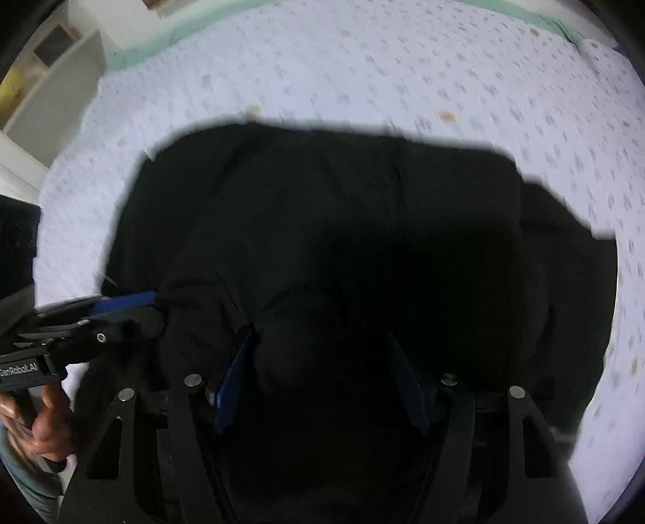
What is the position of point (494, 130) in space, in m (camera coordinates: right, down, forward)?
(0.168, -0.135, 0.169)

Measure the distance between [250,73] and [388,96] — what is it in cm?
22.7

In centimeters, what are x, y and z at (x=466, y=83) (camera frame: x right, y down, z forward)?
(16.6, -21.3, 18.6)

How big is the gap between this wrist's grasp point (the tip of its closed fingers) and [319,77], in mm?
293

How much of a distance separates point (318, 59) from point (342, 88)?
0.299ft

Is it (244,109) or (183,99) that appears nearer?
(244,109)

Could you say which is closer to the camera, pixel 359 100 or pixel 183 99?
pixel 359 100

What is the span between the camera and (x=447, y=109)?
18.7 cm

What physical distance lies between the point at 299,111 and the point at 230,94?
0.470ft

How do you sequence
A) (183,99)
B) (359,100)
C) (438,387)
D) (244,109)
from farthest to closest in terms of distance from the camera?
(183,99) > (244,109) > (359,100) > (438,387)

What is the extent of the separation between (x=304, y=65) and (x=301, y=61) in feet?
0.055

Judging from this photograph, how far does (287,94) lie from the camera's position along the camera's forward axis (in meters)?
0.243

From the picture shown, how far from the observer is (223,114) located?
0.266 meters

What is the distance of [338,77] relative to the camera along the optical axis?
9.09 inches

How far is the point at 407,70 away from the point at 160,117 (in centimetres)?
41.9

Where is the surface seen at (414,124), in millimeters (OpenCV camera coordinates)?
(87, -137, 193)

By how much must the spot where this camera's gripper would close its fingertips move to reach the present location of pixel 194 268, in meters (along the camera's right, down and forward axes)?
(-0.100, -0.038, 0.046)

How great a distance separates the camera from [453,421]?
0.059 meters

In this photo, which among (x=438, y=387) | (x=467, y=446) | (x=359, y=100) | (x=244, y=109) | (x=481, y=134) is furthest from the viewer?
(x=244, y=109)

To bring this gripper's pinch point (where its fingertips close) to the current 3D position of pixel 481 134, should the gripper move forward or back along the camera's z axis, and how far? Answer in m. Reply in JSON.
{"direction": "forward", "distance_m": 0.043}

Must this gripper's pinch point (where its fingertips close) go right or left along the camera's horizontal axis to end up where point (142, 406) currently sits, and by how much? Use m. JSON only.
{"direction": "left", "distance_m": 0.066}

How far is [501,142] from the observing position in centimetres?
16.5

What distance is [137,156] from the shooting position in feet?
1.015

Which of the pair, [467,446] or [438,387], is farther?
[438,387]

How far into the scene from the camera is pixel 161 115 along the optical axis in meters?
0.325

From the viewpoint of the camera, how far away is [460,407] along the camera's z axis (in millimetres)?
64

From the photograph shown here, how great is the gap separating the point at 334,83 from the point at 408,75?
0.089 metres
